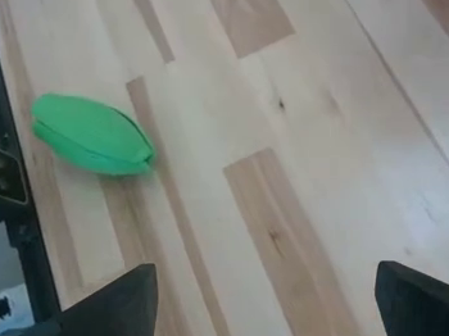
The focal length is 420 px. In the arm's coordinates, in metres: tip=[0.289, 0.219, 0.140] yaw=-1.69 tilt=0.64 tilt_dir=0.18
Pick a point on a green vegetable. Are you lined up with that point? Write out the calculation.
Green vegetable: pixel (94, 135)
Going straight down, the gripper lands at: (299, 298)
Offset right in the picture ~ -0.128 m
Offset up in the picture ~ 0.104 m
Picture right, in the arm's axes = (cos(yaw), sin(yaw)) = (cos(-1.69), sin(-1.69)) = (-0.119, -0.993)
Picture up, in the arm's axes = (-sin(yaw), cos(yaw)) = (0.993, -0.119)
Move = offset right * picture right + offset up * picture up = -0.128 * (-0.119, -0.993) + 0.104 * (0.993, -0.119) = (0.119, 0.115) m
Goal = tip + move = (0.289, 0.219) + (0.119, 0.115) = (0.408, 0.334) m
Distance to move = sqrt(0.119**2 + 0.115**2) = 0.165 m
Lined up (within 0.02 m)? 0.165 >= 0.02, so no
